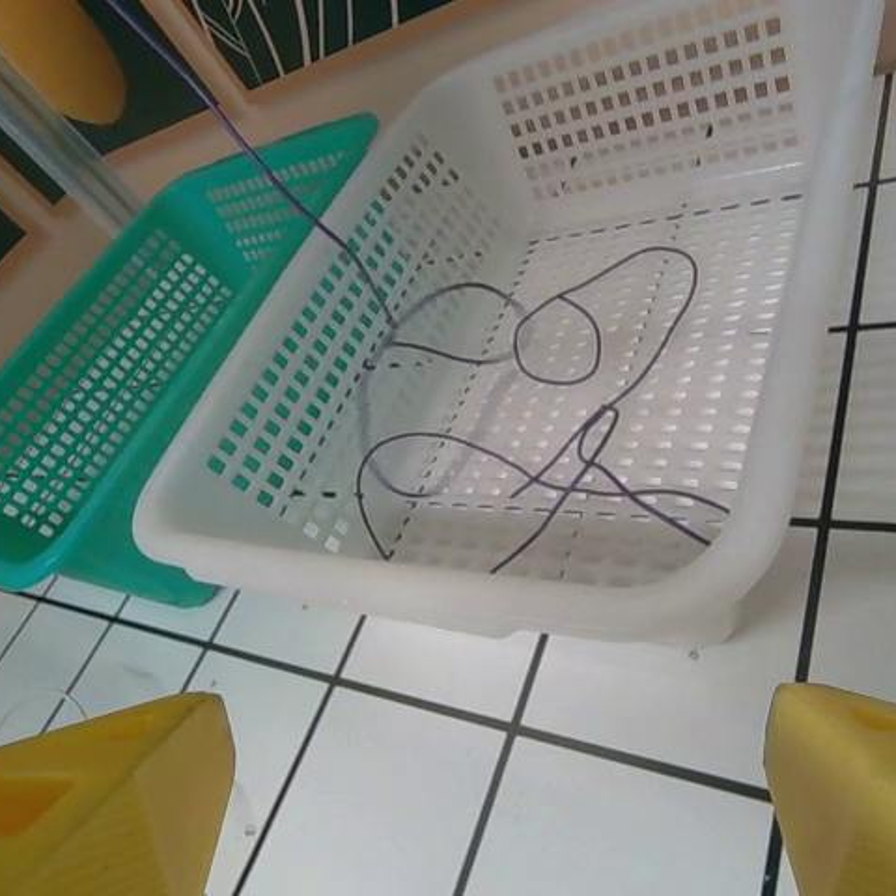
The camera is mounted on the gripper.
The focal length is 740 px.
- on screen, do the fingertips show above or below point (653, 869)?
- above
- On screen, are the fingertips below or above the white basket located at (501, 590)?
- below
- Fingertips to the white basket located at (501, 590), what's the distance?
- approx. 4.0 inches
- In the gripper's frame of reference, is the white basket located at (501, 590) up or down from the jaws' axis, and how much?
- 1.8 inches down
